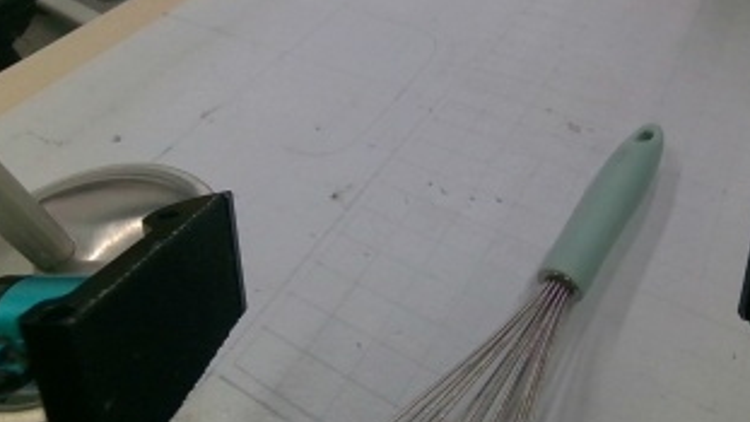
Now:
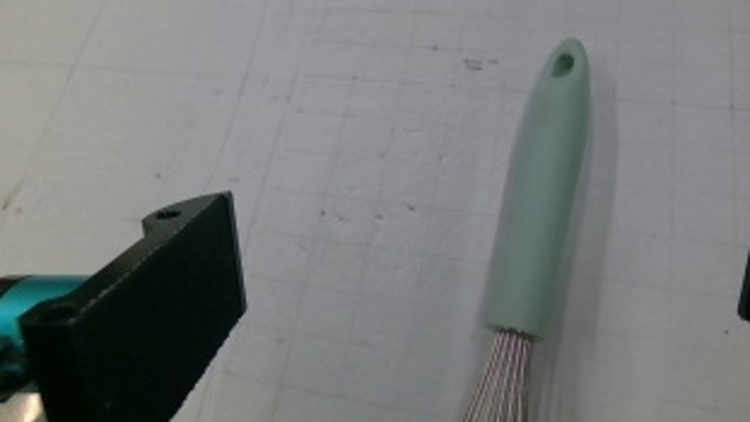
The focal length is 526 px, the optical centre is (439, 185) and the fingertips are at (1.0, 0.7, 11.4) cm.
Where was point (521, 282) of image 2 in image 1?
[576, 246]
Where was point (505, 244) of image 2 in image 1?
[569, 226]
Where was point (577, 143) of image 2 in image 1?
[642, 182]
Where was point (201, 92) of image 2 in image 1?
[369, 90]
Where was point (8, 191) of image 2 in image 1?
[210, 108]
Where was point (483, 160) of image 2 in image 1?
[564, 186]
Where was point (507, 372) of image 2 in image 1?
[543, 309]
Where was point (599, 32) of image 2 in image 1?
[677, 132]
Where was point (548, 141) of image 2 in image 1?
[621, 171]
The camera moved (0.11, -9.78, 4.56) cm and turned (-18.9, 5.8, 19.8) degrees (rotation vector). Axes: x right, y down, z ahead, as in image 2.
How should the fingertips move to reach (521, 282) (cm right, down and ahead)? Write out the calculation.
Same point in image 1: (576, 246)
Lens distortion: small
Corrected for the turn = (576, 246) rotated by (18.9, -5.8, -19.8) degrees = (507, 32)
Parallax in y = 32 - 282 = -250 px
Pixels from centre = 32 - 185 = -153 px
Depth = (focal length · move down - pixels from centre · move ahead) / parallax = (526 · (-9.78) - (-153) · 4.56) / (-250) = (-5144.28 - (-697.68)) / (-250) = -4446.6 / (-250) = 17.8 cm
Right of the camera = (x - centre x) · depth / focal length = (521 - 439) · 17.8 / 526 = 2.8 cm
Down from the camera = (y - centre y) · depth / focal length = (282 - 185) · 17.8 / 526 = 3.3 cm
From the fingertips = (right, down, depth) - fingertips = (2.8, 3.3, 17.8) - (1.0, 0.7, 11.4) = (1.8, 2.6, 6.4) cm
Between the fingers? no
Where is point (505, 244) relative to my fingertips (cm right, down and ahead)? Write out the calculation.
Same point in image 1: (569, 226)
Lens distortion: small
Corrected for the turn = (569, 226) rotated by (18.9, -5.8, -19.8) degrees = (494, 15)
Parallax in y = 15 - 244 = -229 px
Pixels from centre = 15 - 185 = -170 px
Depth = (focal length · move down - pixels from centre · move ahead) / parallax = (526 · (-9.78) - (-170) · 4.56) / (-229) = (-5144.28 - (-775.2)) / (-229) = -4369.08 / (-229) = 19.1 cm
Right of the camera = (x - centre x) · depth / focal length = (505 - 439) · 19.1 / 526 = 2.4 cm
Down from the camera = (y - centre y) · depth / focal length = (244 - 185) · 19.1 / 526 = 2.1 cm
From the fingertips = (right, down, depth) - fingertips = (2.4, 2.1, 19.1) - (1.0, 0.7, 11.4) = (1.4, 1.4, 7.7) cm
Between the fingers? no
